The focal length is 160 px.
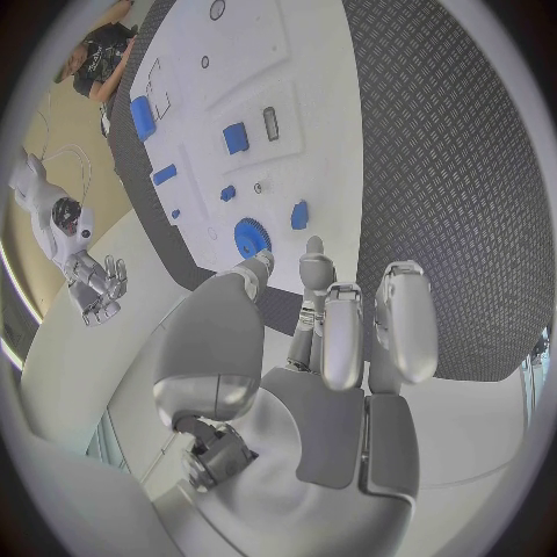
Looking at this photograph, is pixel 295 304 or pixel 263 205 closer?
pixel 263 205

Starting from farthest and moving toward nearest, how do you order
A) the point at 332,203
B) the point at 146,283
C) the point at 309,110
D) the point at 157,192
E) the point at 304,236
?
the point at 146,283
the point at 157,192
the point at 304,236
the point at 332,203
the point at 309,110

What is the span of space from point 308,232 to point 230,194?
10.6 centimetres

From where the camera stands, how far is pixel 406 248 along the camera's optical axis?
130 millimetres

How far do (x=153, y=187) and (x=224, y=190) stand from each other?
0.285 meters

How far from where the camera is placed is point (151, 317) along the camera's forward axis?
3.155 ft

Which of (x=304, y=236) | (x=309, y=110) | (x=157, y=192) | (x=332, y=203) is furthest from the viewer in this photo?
(x=157, y=192)

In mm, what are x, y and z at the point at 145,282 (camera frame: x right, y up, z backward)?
(-984, -13, -892)

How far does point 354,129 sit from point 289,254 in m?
0.140

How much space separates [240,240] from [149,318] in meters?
1.235

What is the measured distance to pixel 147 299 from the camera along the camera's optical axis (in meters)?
0.914

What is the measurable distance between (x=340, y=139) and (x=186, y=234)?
344mm

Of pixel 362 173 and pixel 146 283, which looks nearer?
pixel 362 173

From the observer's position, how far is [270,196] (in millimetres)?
170

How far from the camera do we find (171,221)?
0.294 m

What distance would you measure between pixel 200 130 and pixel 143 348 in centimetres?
182.1

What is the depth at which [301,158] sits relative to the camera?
0.426 feet

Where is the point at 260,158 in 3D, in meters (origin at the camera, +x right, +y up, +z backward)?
(-0.021, 0.099, -0.141)

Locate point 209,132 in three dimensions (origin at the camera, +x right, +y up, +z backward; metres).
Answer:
(-0.087, 0.143, -0.148)

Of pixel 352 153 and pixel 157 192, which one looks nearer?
pixel 352 153

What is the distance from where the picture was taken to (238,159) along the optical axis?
152mm

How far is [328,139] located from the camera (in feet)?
0.359

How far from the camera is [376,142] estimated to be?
97 mm
